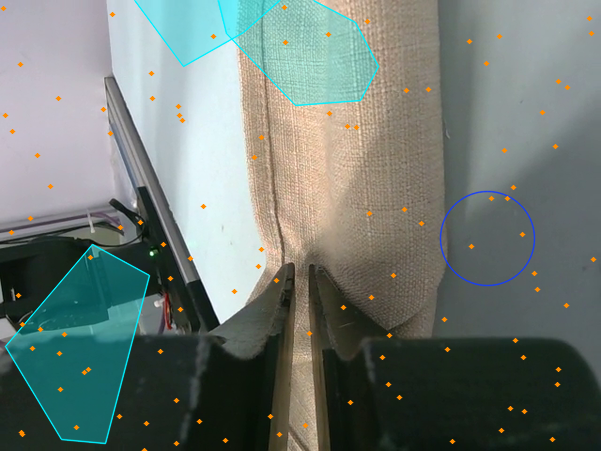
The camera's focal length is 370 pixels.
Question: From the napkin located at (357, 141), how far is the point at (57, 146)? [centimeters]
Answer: 64.3 cm

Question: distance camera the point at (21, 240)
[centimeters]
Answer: 64.1 cm

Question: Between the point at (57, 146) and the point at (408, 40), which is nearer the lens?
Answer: the point at (408, 40)

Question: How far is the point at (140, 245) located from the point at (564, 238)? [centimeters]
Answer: 40.5 cm

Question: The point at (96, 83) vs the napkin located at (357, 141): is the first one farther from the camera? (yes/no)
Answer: yes

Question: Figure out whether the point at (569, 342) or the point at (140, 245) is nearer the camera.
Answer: the point at (569, 342)

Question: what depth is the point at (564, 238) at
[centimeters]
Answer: 7.9 cm

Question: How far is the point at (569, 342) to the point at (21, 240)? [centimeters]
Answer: 79.5 cm

